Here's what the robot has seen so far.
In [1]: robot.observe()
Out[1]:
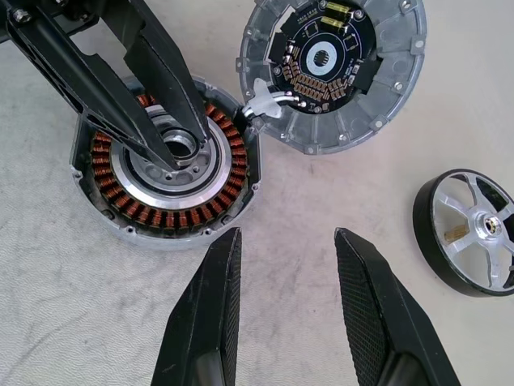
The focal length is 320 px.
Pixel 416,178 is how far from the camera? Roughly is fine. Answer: 23 centimetres
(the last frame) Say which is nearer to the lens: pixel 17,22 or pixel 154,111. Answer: Pixel 17,22
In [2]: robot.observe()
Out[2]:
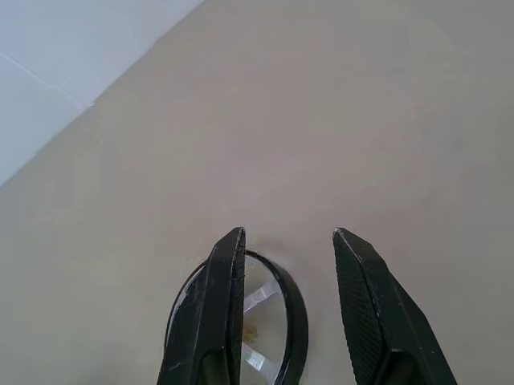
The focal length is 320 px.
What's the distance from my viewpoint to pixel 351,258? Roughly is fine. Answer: 8 centimetres
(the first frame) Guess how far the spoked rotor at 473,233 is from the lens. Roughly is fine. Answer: 20 centimetres
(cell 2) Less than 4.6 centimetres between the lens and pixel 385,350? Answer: No
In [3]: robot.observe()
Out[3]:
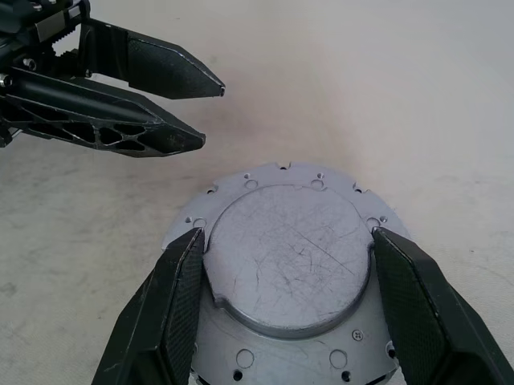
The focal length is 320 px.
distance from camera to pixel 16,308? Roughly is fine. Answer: 14 centimetres
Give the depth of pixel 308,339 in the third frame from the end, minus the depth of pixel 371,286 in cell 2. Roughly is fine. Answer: 9 centimetres
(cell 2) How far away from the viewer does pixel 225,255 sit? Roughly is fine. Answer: 8 centimetres
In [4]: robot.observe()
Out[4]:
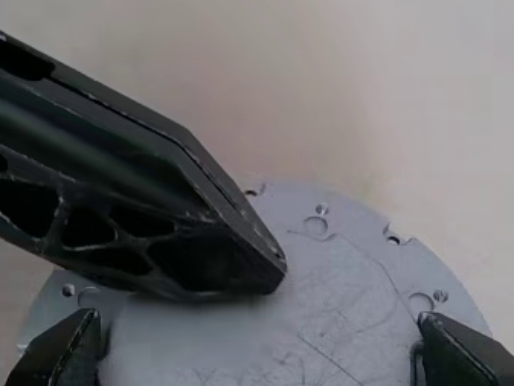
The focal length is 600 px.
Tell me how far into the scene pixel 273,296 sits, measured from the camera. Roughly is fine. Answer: 11 centimetres
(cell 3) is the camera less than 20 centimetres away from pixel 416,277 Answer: Yes
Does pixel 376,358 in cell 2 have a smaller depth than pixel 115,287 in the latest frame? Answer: Yes
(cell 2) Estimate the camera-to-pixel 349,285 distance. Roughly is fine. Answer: 8 centimetres
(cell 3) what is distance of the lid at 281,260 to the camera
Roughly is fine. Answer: 10 centimetres
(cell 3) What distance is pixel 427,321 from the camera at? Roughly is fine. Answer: 7 centimetres
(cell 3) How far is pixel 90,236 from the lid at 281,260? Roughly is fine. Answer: 11 centimetres
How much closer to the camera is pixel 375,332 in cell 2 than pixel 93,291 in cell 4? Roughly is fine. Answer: 4 centimetres
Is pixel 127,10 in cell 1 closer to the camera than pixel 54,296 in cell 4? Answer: No
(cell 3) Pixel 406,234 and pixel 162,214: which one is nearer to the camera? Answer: Pixel 406,234
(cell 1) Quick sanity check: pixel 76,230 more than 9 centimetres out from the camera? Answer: Yes
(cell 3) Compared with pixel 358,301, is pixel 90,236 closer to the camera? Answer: No
